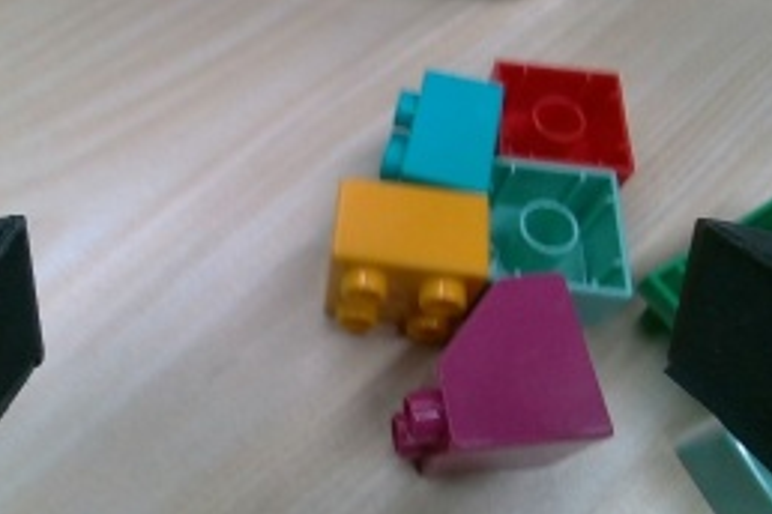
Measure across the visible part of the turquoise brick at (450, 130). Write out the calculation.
Real size ≈ 1.9 cm
Opposite edges: (412, 126), (495, 135)
Size in pixels = √((495 - 412)² + (135 - 126)²) = 83 px
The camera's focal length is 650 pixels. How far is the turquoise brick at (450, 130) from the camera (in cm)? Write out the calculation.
Depth = focal length × real size / size in pixels = 650 × 1.9 / 83 = 14.9 cm
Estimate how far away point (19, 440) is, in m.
0.142
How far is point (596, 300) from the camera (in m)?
0.138
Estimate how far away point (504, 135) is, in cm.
16.2
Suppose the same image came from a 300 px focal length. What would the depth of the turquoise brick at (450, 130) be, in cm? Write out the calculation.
Depth = focal length × real size / size in pixels = 300 × 1.9 / 83 = 6.9 cm
